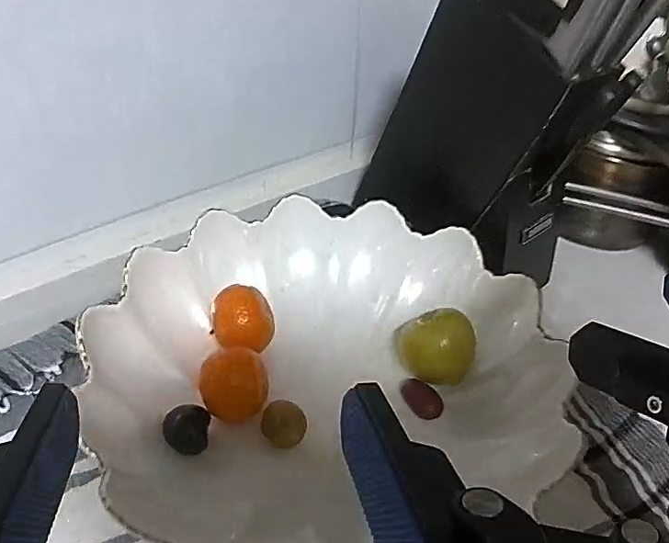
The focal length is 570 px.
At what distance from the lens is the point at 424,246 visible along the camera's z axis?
0.397 m

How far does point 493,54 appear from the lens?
32.2 cm

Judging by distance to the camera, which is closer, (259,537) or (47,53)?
(259,537)

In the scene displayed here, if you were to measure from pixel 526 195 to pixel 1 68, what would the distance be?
348mm

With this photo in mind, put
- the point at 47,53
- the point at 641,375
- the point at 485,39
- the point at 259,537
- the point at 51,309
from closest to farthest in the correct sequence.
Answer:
the point at 641,375 → the point at 259,537 → the point at 47,53 → the point at 485,39 → the point at 51,309

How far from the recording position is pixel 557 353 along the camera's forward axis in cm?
31.5

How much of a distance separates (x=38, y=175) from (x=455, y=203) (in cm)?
28.8

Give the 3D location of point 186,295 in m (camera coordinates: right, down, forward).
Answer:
(-0.098, 0.016, 0.364)

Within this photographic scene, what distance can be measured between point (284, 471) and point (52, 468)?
0.760 feet

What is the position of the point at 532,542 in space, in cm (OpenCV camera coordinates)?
(3.1, 3.9, 7.3)

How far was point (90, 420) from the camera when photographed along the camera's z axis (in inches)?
10.26

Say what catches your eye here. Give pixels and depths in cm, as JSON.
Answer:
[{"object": "white scalloped bowl", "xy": [309, 508], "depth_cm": 29.0}, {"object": "green fruit", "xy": [437, 347], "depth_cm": 34.2}, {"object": "dark plum", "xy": [187, 430], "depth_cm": 29.7}, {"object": "small olive fruit", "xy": [283, 423], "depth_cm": 30.7}, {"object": "red-brown fruit", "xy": [421, 400], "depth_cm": 33.9}]

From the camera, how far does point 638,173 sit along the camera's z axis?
1.459ft

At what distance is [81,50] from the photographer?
30.1 cm

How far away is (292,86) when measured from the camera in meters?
0.425

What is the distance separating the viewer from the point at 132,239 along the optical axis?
393mm

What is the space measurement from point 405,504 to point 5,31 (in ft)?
1.041
